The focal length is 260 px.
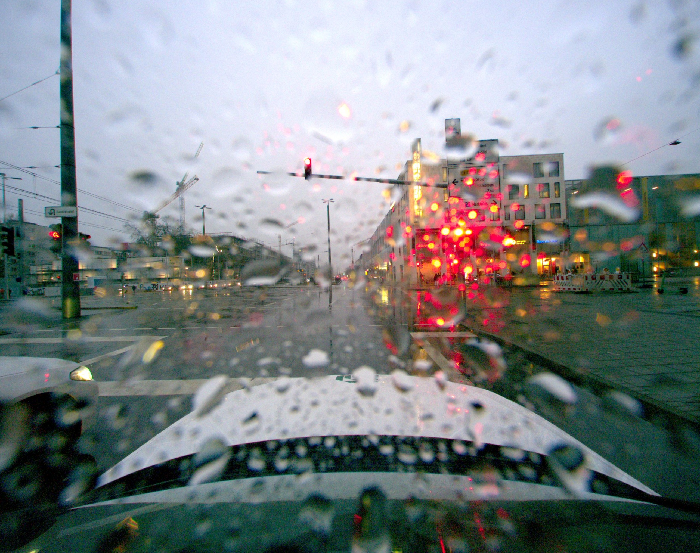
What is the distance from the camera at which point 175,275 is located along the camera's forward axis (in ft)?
229

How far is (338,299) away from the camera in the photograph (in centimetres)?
1648

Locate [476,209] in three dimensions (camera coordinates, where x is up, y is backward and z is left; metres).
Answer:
(2.64, -10.37, -5.06)

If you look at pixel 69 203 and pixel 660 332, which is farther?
pixel 69 203

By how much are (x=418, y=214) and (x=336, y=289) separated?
140 feet

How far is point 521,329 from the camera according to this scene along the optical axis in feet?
21.9

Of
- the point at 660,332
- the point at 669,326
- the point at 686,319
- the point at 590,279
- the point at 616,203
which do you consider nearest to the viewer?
the point at 660,332

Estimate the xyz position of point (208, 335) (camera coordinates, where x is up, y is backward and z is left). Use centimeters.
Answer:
(-155, -716, 377)

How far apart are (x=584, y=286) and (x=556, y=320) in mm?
10477

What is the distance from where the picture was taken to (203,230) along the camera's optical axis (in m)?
46.6

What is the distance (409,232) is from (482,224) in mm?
12263

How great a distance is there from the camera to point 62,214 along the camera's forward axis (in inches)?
401

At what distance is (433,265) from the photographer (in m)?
50.8

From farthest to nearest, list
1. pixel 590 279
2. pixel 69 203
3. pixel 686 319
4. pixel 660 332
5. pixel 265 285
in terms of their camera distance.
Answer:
pixel 265 285
pixel 590 279
pixel 69 203
pixel 686 319
pixel 660 332

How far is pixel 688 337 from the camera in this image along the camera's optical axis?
4.97 meters

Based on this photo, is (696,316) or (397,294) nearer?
(696,316)

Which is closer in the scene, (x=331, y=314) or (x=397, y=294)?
(x=331, y=314)

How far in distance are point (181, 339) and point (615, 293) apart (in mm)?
20490

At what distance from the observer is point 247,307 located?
1292 cm

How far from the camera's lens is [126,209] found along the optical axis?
1117cm

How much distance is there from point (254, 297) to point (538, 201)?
25494mm

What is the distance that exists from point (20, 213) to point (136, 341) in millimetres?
8787

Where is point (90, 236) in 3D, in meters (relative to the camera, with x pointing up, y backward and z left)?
(1.56, -10.69, 10.33)
